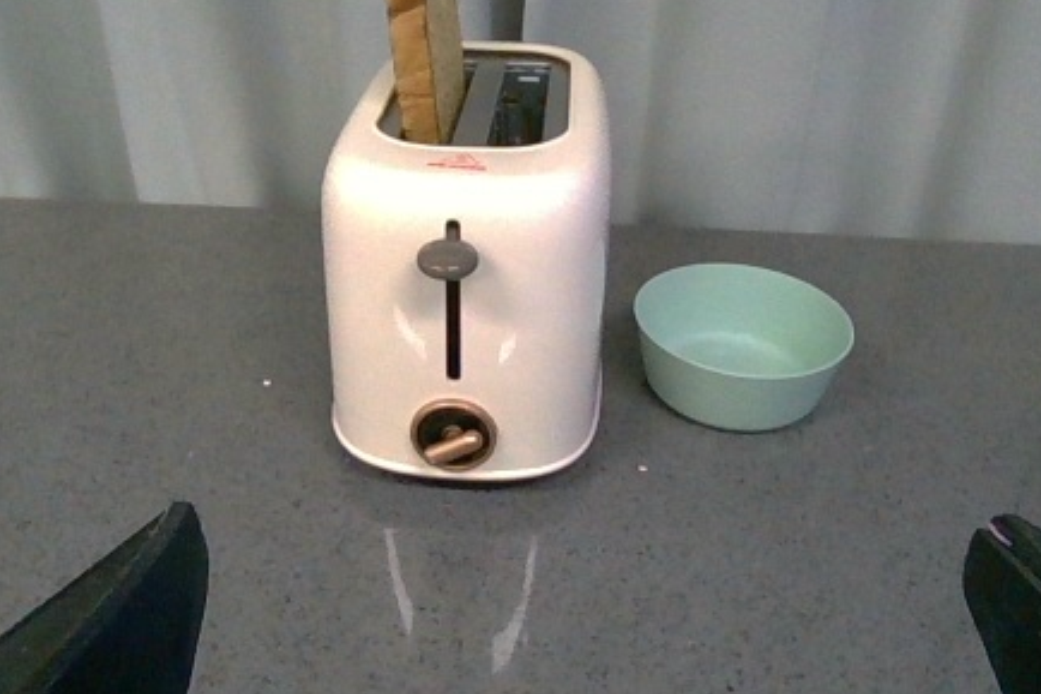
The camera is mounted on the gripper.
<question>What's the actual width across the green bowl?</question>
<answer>Somewhere near 11.4cm.</answer>
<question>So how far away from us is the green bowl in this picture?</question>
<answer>The camera is 58.3cm from the green bowl.</answer>
